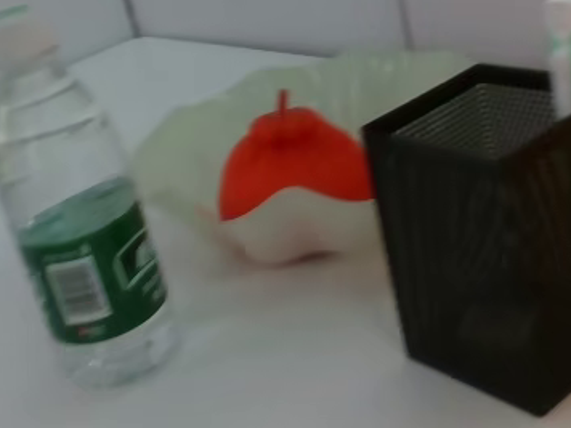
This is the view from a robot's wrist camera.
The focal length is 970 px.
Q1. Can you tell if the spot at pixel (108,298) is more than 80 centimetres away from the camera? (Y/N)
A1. N.

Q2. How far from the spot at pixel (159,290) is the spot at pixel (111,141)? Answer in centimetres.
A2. 7.6 centimetres.

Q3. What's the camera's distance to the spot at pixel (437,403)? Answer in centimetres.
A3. 39.8 centimetres.

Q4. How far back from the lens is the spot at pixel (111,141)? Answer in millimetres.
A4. 436 millimetres.

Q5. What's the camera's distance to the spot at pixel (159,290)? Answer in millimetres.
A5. 460 millimetres.

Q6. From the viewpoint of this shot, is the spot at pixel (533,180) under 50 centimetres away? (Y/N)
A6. Y.

